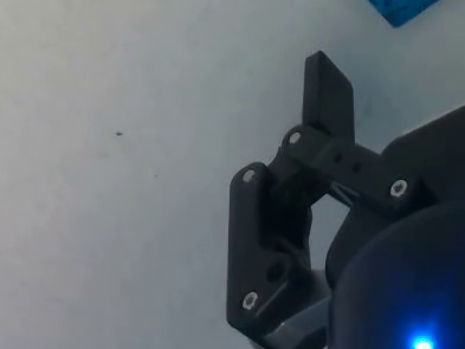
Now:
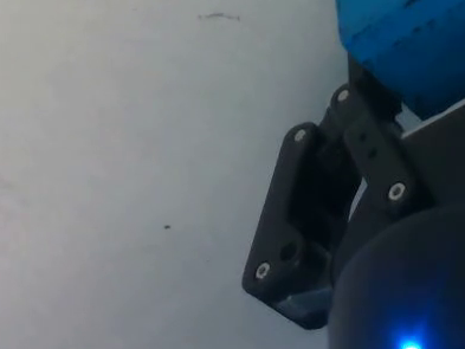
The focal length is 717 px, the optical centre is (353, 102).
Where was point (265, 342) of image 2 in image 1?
[203, 269]
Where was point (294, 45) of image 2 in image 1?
out of view
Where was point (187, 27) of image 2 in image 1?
out of view
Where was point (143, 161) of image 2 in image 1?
[105, 61]
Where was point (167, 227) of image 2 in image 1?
[120, 135]
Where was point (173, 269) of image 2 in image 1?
[121, 180]
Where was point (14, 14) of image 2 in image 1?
out of view
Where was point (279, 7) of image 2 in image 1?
out of view
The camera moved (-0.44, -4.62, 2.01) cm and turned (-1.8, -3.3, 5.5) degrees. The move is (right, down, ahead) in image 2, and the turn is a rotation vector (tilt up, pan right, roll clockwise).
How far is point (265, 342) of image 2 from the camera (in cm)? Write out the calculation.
In image 1: (203, 269)
Lens distortion: small
Corrected for the turn = (203, 269) rotated by (1.8, 3.3, -5.5) degrees = (262, 255)
Parallax in y = 255 - 342 = -87 px
Pixels from centre = 255 - 102 = 153 px
Depth = (focal length * move down - pixels from centre * move ahead) / parallax = (717 * (-4.62) - 153 * 2.01) / (-87) = (-3312.54 - 307.53) / (-87) = -3620.07 / (-87) = 41.6 cm
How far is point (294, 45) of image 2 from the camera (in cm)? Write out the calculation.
In image 1: out of view, so can't triangulate
Depth by eye: about 29.6 cm
